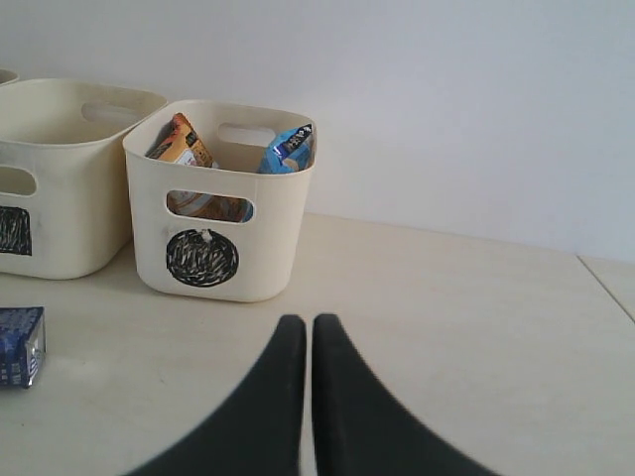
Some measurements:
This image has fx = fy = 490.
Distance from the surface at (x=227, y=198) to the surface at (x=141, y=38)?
Between the surface at (x=141, y=38) and the surface at (x=227, y=198), the distance is 27 centimetres.

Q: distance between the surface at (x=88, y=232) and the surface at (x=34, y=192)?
In the real scene, the surface at (x=88, y=232) and the surface at (x=34, y=192) are separated by 6 centimetres, point to point.

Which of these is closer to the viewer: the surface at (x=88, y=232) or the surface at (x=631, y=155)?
Of the surface at (x=88, y=232) and the surface at (x=631, y=155), the lower depth value goes to the surface at (x=88, y=232).

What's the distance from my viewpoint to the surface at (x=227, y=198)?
The scene depth at the surface at (x=227, y=198) is 50 centimetres.

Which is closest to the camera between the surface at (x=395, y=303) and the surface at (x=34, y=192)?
Weighing the surface at (x=395, y=303) against the surface at (x=34, y=192) for camera distance, the nearer is the surface at (x=34, y=192).

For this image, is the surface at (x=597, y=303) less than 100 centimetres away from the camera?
yes

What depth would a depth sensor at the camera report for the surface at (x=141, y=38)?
The distance between the camera and the surface at (x=141, y=38) comes out to 62 centimetres.

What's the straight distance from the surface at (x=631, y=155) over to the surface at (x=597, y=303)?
The vector from the surface at (x=631, y=155) to the surface at (x=597, y=303) has a length of 20 centimetres.

